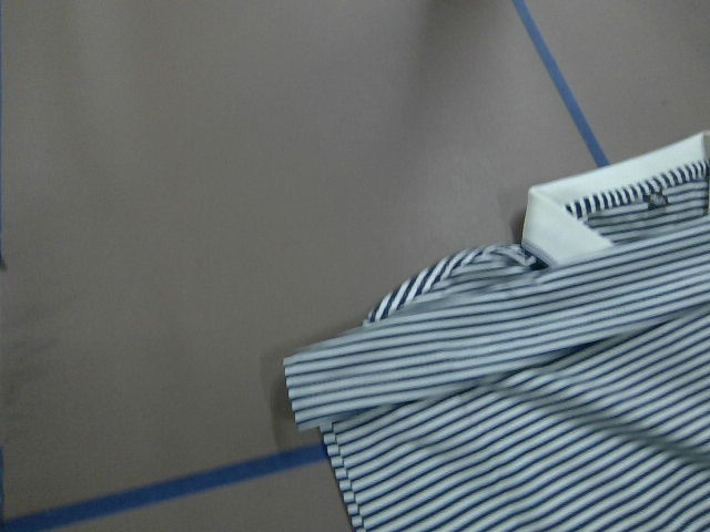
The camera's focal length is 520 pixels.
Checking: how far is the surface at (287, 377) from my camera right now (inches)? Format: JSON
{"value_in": 11.0}
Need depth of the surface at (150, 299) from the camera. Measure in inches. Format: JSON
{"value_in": 11.8}
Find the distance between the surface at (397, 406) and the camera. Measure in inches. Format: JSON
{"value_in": 11.2}
